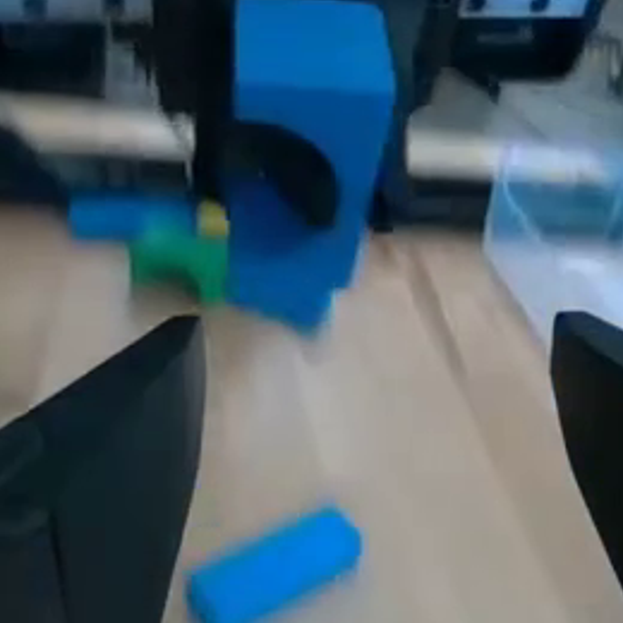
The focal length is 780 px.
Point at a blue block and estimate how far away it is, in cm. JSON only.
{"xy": [240, 588], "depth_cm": 31.1}
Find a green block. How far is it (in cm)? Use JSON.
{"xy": [178, 257], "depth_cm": 49.7}
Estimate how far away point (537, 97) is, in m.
3.665
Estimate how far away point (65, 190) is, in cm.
55.7
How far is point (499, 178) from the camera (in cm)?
60.4
